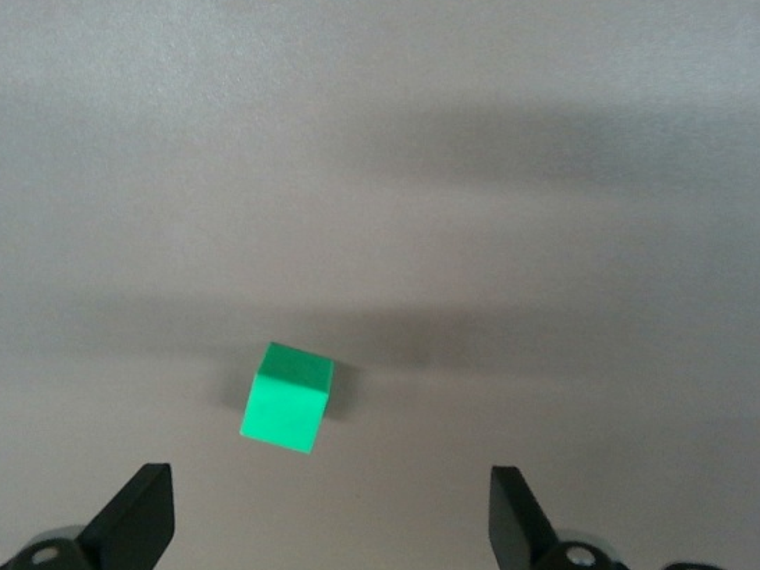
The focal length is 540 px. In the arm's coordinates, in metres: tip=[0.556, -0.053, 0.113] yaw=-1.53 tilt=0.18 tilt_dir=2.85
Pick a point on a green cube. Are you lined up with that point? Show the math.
Green cube: at (294, 380)
Where the gripper would land: (360, 357)
Offset right in the picture ~ -0.029 m
Offset up in the picture ~ 0.000 m
Picture right, in the arm's axes = (cos(yaw), sin(yaw)) = (cos(-1.53), sin(-1.53)) = (0.041, -0.999)
Picture up, in the arm's axes = (-sin(yaw), cos(yaw)) = (0.999, 0.041)
Move = offset right * picture right + offset up * picture up = -0.029 * (0.041, -0.999) + 0.000 * (0.999, 0.041) = (-0.001, 0.029) m
Goal = tip + move = (0.556, -0.053) + (-0.001, 0.029) = (0.555, -0.024) m
Distance to move = sqrt((-0.001)**2 + 0.029**2) = 0.029 m
Lined up (within 0.02 m)? 0.029 >= 0.02, so no
